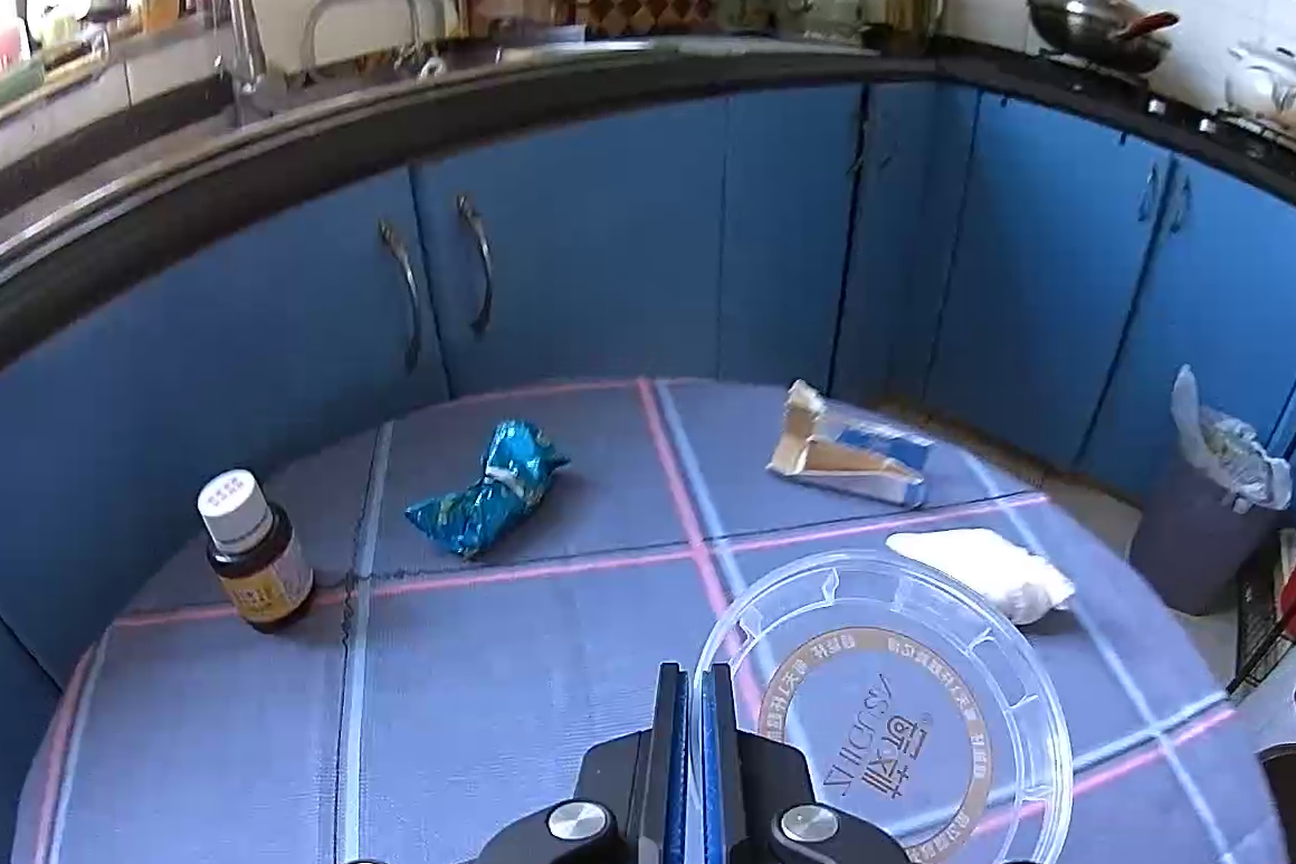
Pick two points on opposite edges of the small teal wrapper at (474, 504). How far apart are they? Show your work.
Physical span ≈ 7.7 cm
Endpoints: (433, 543), (546, 438)
Span in the image = √((546 - 433)² + (543 - 438)²) = 154 px
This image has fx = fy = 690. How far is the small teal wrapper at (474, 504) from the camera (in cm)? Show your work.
Distance from the camera = focal length · physical span / span in the image = 690 · 7.7 / 154 = 34.5 cm
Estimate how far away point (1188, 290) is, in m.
0.968
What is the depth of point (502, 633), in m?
0.289
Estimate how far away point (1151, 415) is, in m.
1.146
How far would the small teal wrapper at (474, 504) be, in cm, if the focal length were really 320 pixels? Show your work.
Distance from the camera = focal length · physical span / span in the image = 320 · 7.7 / 154 = 16.0 cm
